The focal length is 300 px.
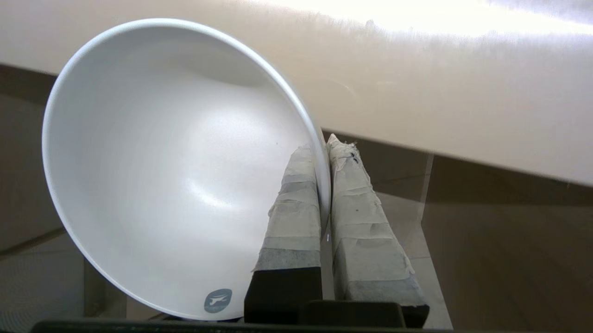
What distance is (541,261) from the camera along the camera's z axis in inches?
13.71

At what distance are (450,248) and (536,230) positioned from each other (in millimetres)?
373

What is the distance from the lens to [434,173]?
1015 millimetres

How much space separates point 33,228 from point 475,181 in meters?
1.405

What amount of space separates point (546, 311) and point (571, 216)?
112mm

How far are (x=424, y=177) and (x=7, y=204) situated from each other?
1.432 m

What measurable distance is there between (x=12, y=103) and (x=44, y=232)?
19.33 inches

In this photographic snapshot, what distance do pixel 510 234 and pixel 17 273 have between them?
1.398 metres

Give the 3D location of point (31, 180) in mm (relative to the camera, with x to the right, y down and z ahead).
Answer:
(-922, 40, 1016)

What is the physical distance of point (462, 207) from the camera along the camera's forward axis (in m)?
0.666

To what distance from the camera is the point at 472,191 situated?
23.92 inches

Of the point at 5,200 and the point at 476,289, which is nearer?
the point at 476,289

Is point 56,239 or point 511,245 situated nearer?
point 511,245

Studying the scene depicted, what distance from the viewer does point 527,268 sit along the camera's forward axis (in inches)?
14.75

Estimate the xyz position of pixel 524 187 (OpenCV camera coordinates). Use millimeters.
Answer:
(306, 25, 404)

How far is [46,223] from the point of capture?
110.5 centimetres

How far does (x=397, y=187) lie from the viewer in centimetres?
115.8

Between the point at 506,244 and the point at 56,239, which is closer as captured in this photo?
the point at 506,244

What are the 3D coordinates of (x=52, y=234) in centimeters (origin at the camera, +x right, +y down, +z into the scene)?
(-94.6, 25.2, 113.1)

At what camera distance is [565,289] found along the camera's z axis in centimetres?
30.4

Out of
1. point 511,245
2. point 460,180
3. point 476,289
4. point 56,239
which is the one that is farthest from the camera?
point 56,239

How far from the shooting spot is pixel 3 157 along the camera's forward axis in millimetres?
920

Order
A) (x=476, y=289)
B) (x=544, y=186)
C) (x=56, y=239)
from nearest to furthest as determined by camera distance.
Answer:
(x=544, y=186) < (x=476, y=289) < (x=56, y=239)
